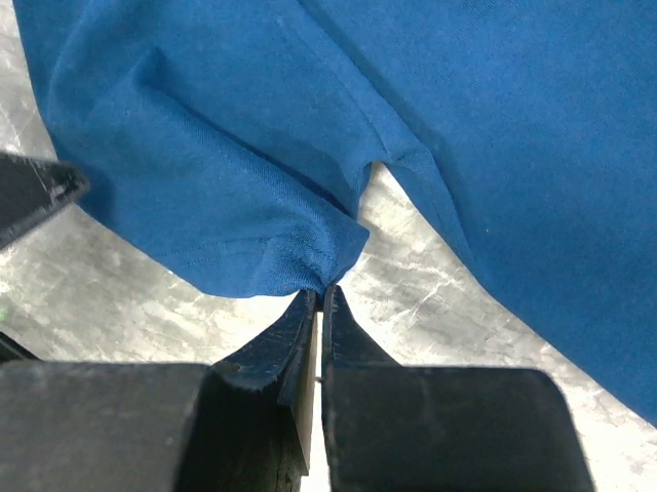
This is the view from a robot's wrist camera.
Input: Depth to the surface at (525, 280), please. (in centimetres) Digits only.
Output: 17.1
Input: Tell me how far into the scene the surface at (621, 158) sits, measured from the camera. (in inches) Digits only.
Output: 5.9
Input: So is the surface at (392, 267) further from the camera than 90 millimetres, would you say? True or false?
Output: true
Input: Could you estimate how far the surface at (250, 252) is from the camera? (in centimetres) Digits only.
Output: 18.6
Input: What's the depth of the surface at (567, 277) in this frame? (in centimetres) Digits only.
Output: 16.7
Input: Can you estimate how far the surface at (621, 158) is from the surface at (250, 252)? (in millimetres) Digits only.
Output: 156
